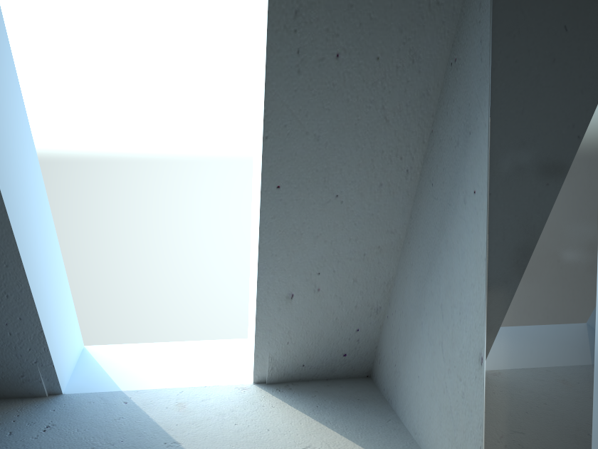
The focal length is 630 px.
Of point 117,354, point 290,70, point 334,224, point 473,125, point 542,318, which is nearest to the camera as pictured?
point 542,318

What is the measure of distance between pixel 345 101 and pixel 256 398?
1.12m

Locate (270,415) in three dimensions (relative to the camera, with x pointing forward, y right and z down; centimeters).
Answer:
(203, -9, 61)

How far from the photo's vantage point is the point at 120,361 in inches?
97.3

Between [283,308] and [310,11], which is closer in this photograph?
[310,11]

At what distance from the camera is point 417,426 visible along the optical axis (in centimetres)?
181

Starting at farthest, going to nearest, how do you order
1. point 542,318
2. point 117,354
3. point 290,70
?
point 117,354 > point 290,70 > point 542,318

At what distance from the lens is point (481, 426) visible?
136cm

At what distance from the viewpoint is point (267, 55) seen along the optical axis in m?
1.45

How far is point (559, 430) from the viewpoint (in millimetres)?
1042

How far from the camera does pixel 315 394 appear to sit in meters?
2.21

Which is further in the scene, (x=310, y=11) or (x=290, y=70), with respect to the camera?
(x=290, y=70)

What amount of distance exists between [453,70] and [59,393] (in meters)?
1.71

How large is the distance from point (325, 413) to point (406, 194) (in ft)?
2.52

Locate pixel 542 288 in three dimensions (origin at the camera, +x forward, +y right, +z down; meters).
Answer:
(1.09, 0.42, 0.11)

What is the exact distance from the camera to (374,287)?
2036 mm

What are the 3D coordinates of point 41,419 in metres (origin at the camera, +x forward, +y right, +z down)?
(2.02, -0.81, 0.61)

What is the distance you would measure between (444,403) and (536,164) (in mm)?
738

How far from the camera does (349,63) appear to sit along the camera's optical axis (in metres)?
1.49

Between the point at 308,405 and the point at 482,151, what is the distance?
3.75 feet

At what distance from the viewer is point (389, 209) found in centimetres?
181

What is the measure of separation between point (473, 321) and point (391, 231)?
534mm
